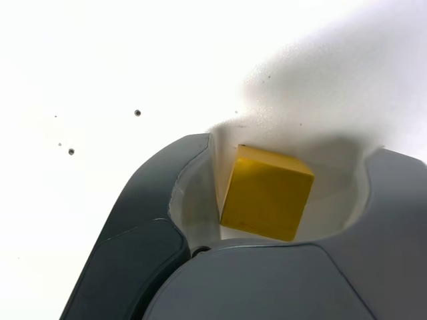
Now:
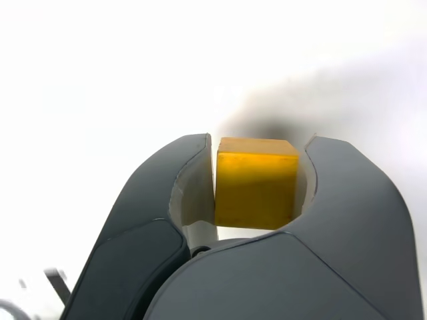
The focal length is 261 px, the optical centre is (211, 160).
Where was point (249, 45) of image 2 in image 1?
out of view
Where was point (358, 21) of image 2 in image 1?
out of view
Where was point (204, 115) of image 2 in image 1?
out of view
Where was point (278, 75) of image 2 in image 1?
out of view
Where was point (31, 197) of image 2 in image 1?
out of view
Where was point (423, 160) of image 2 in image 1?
out of view
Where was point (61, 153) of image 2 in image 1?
out of view
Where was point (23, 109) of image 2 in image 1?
out of view
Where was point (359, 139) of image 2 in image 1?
out of view
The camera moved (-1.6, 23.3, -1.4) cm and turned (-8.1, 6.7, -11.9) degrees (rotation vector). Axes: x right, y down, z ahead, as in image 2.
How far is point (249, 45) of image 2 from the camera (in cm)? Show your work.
In image 1: out of view, so can't triangulate
Depth ≈ 23.7 cm
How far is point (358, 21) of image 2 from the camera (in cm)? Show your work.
In image 1: out of view, so can't triangulate
Depth ≈ 22.5 cm
